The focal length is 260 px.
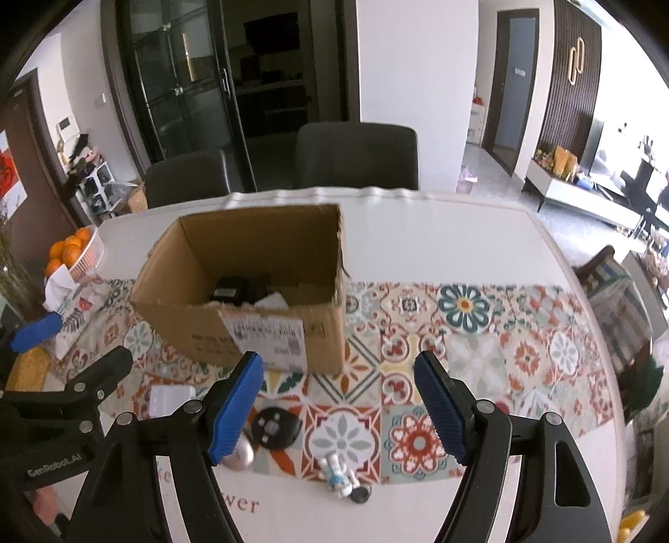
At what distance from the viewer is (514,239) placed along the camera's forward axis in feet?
1.525

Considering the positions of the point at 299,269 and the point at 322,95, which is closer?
the point at 299,269

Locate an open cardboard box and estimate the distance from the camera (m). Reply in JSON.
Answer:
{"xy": [251, 334], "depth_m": 0.233}

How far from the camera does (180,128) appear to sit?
1.233m

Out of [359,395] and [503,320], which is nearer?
[359,395]

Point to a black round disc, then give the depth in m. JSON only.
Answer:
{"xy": [274, 427], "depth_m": 0.250}

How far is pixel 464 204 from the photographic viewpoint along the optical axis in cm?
54.1

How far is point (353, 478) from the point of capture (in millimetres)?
228

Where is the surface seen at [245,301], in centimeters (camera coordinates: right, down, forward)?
(-13.5, 2.0, 35.9)

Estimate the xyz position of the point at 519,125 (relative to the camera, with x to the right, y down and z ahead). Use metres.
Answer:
(2.193, -1.970, 2.075)

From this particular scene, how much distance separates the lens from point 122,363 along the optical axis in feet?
0.338

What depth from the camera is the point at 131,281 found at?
44.5cm

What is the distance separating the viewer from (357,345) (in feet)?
1.117

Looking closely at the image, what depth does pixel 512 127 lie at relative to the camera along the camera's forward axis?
2.205 m

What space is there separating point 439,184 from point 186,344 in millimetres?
1562

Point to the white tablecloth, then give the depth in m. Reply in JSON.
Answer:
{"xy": [418, 234], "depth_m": 0.479}

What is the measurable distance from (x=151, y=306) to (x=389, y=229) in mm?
422

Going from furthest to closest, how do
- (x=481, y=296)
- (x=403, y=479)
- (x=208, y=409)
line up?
1. (x=481, y=296)
2. (x=403, y=479)
3. (x=208, y=409)

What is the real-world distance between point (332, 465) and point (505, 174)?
10.312 ft

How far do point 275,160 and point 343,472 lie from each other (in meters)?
2.770
